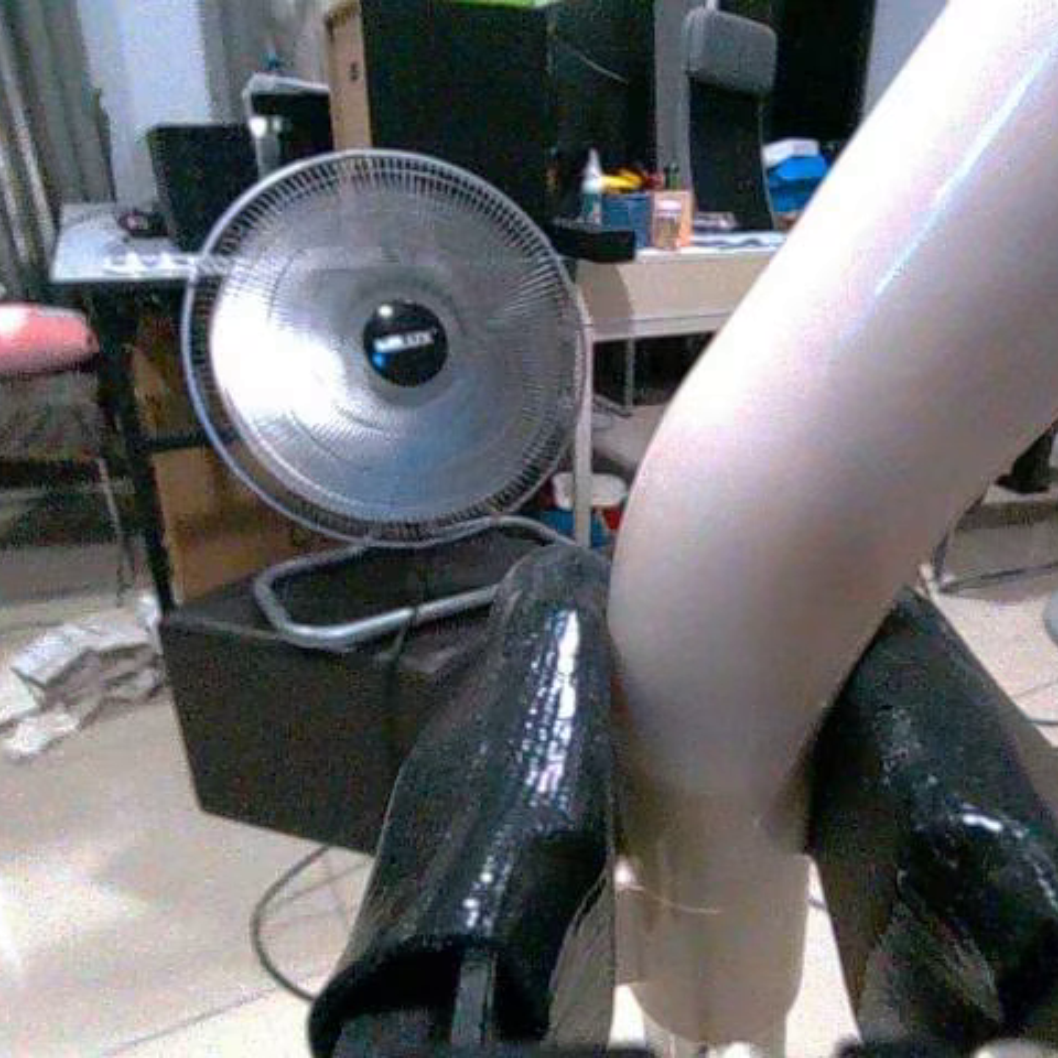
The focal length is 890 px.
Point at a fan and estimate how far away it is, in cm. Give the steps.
Location: (386, 320)
Edges: (324, 157), (466, 607)
Span in pixels = √((466 − 324)² + (607 − 157)²) = 472 px
Actual span ≈ 49.2 cm
Distance from the camera = focal length × actual span / span in pixels = 890 × 49.2 / 472 = 92.8 cm
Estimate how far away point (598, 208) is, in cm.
127.0
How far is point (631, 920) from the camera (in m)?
0.090
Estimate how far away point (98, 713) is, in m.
1.261
